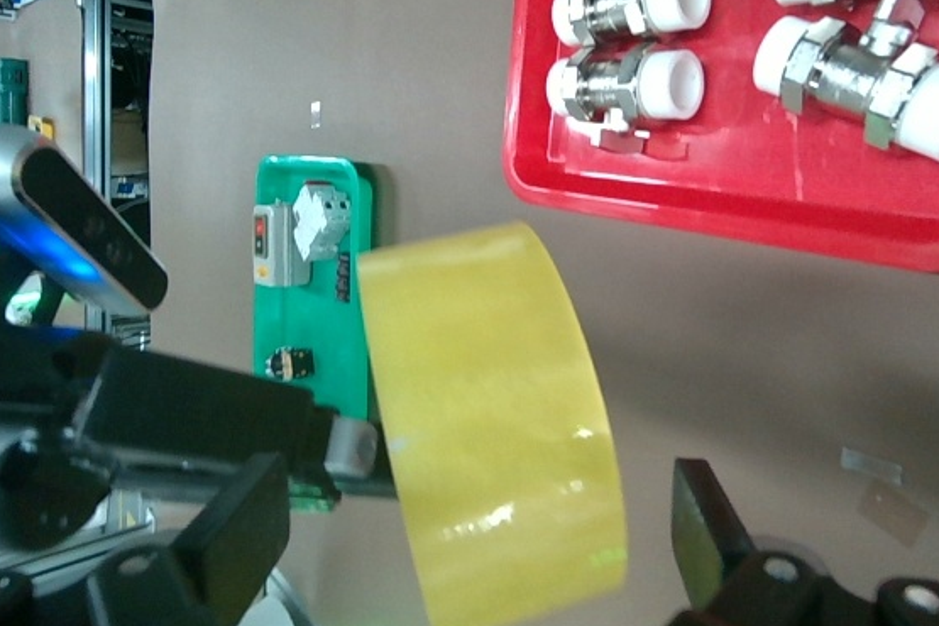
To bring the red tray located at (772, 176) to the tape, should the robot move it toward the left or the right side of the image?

left

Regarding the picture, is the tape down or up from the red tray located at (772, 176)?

down

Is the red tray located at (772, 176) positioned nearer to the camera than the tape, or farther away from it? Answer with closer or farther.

farther

